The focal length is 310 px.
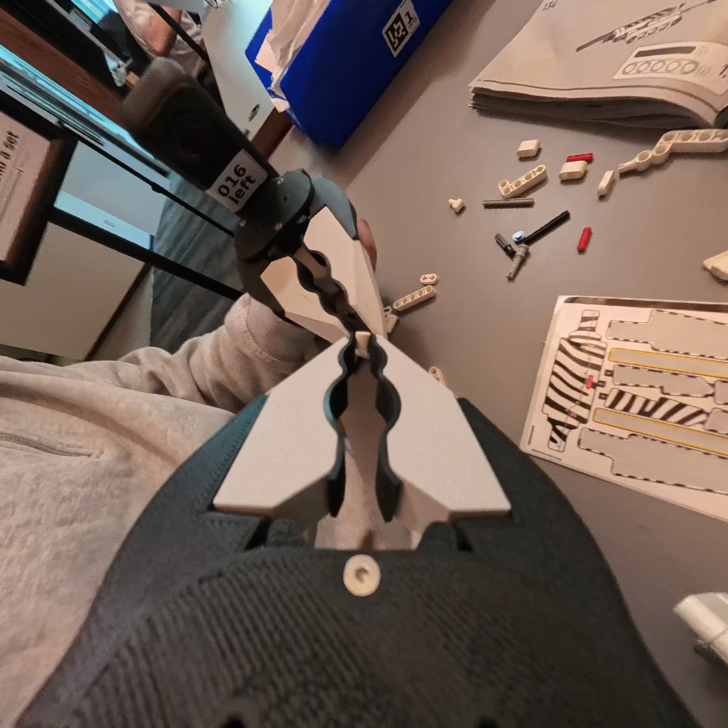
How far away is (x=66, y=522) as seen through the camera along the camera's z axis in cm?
21.0

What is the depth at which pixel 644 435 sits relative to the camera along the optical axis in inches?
6.41

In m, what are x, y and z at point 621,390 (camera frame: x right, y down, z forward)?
(0.145, 0.015, 0.172)

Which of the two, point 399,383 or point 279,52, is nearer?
point 399,383

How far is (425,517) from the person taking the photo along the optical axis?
0.223 feet

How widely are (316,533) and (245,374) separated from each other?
0.196 metres

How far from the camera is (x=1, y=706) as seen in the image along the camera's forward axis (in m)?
0.152

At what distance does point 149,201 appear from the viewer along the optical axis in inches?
152.19

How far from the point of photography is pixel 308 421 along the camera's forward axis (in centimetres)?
8.5

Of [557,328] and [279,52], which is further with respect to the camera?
[279,52]

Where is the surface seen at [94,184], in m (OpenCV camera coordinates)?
(-3.001, -2.004, 3.402)

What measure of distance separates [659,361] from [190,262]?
331.1cm

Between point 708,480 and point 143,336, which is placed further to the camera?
point 143,336

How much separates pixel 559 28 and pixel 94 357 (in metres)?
5.205

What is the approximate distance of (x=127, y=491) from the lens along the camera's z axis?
0.816 ft

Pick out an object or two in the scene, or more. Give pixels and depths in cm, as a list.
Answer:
- striped sticker sheet (638, 394): 16.7 cm
- blue bin (346, 67): 34.9 cm
- open instruction booklet (611, 79): 20.0 cm
- red pin (585, 238): 20.0 cm

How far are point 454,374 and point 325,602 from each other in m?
0.207

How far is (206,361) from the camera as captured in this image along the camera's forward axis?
1.253 feet
